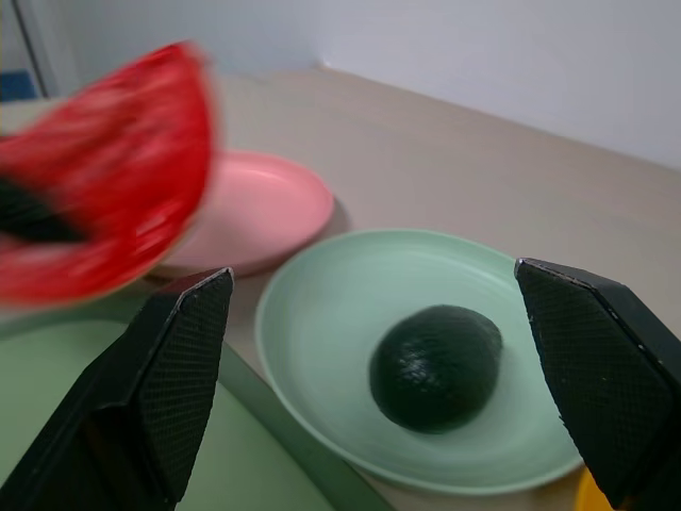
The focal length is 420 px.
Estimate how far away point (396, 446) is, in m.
0.188
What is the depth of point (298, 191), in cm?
38.6
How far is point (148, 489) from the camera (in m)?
0.062
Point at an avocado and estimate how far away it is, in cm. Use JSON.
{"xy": [436, 366], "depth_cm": 18.7}
